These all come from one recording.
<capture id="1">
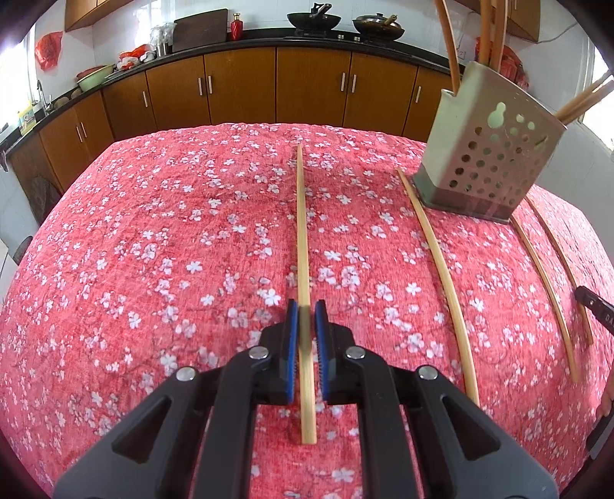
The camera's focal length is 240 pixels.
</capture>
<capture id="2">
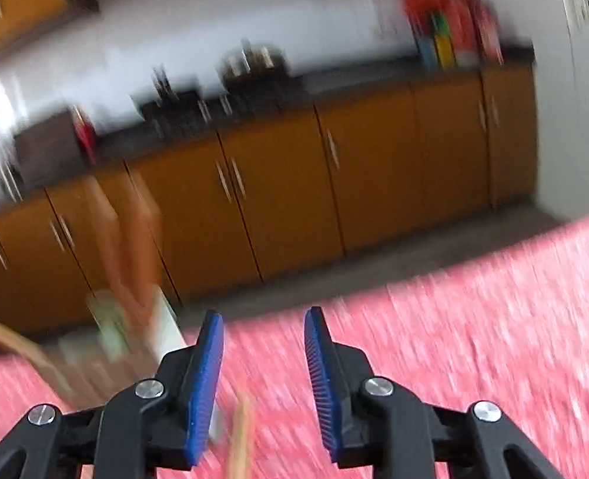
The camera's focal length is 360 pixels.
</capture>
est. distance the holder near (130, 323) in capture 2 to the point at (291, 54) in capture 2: 70.6 inches
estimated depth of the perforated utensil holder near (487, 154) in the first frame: 5.7 inches
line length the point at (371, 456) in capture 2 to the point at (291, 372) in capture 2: 12.2 inches
